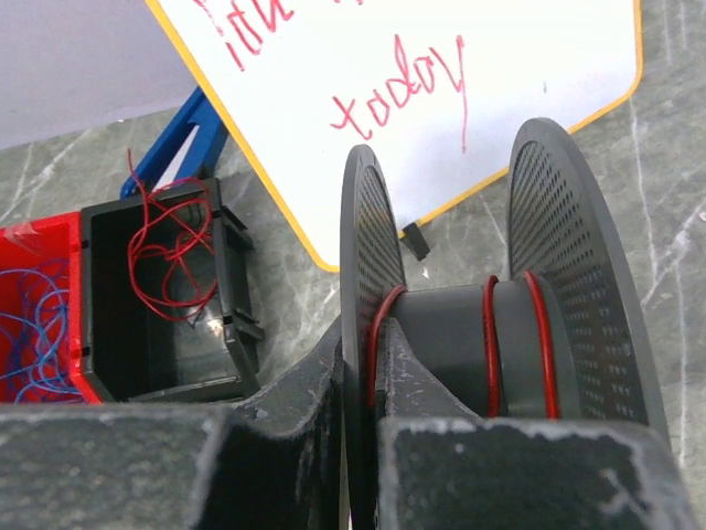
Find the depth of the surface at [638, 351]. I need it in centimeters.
Maybe 10.8 cm.
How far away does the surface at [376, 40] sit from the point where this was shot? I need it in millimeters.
The camera is 337 mm from the surface at [376, 40].
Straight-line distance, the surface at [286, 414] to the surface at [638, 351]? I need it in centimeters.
Approximately 8.5 cm.
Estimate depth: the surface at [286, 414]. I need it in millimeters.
It's about 75 mm away.
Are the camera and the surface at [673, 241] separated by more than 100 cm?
No
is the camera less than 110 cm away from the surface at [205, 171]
Yes
